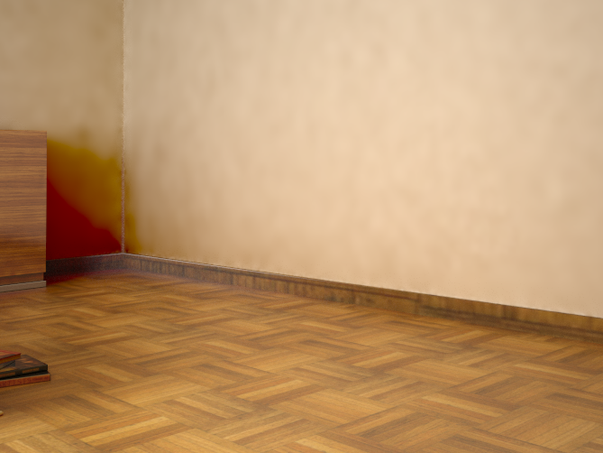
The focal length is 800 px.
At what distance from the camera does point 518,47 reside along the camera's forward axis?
129 inches

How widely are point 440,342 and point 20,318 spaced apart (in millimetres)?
1907

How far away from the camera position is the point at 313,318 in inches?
144

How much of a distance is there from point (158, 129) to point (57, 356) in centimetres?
241

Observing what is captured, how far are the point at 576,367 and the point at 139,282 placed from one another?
2736 millimetres

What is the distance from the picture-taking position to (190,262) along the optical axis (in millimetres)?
4953

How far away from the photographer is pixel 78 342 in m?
3.22

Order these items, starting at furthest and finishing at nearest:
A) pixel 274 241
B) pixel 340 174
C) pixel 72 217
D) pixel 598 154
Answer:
1. pixel 72 217
2. pixel 274 241
3. pixel 340 174
4. pixel 598 154

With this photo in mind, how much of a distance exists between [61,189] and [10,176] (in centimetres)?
71

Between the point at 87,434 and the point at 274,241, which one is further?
the point at 274,241

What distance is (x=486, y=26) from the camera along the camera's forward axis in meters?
3.37

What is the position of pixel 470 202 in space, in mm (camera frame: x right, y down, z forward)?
(734, -106, 3500)

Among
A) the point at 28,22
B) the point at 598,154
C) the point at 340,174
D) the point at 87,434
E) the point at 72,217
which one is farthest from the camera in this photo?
the point at 72,217

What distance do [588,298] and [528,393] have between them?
820 millimetres

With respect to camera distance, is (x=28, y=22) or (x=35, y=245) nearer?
(x=35, y=245)

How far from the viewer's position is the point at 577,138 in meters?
3.13

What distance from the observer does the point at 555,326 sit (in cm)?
326

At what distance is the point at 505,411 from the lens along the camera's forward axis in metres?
2.33

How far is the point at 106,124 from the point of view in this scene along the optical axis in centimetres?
534

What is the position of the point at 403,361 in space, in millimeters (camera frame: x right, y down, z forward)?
(356, 465, 2892)

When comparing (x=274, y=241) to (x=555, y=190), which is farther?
(x=274, y=241)

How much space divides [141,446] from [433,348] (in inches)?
53.1

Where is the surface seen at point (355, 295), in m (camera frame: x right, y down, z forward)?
(0.27, 0.33, 4.00)
